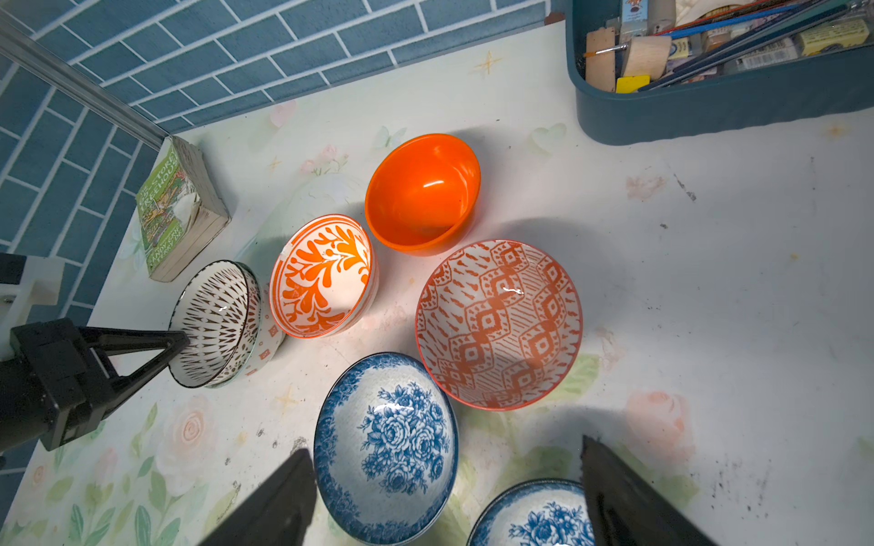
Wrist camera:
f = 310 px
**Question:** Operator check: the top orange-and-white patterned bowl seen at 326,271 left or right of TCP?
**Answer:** left

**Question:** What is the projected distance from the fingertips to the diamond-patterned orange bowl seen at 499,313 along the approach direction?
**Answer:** roughly 0.165 metres

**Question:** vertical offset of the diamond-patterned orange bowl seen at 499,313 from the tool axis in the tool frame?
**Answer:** down: 0.054 metres

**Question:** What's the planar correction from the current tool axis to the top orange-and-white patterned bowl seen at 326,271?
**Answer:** left: 0.124 metres / down: 0.049 metres

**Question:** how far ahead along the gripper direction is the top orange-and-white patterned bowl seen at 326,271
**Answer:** roughly 0.233 metres

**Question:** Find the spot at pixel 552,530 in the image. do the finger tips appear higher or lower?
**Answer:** higher

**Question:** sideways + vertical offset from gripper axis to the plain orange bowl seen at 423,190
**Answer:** left: 0.020 metres / up: 0.025 metres

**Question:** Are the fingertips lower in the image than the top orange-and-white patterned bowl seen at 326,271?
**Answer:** yes

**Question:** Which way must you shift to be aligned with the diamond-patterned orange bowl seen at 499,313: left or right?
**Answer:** right

